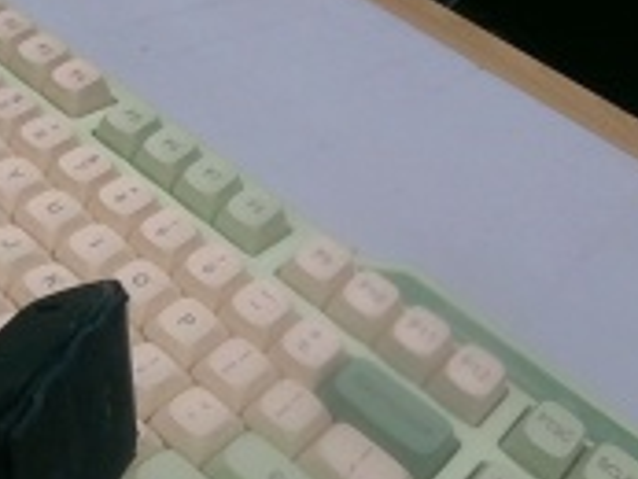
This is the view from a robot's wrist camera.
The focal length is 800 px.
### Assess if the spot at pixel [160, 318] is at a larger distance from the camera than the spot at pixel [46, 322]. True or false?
True.

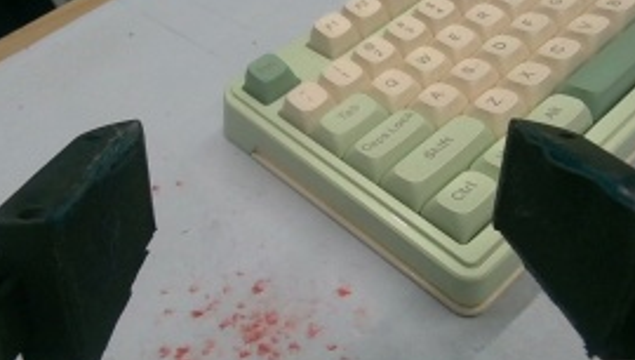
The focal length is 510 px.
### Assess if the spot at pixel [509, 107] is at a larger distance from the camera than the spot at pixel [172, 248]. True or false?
False.

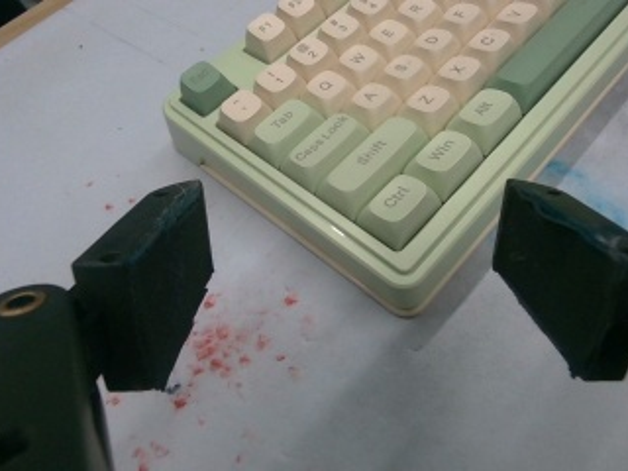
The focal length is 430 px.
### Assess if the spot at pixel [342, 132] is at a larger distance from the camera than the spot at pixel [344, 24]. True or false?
False.

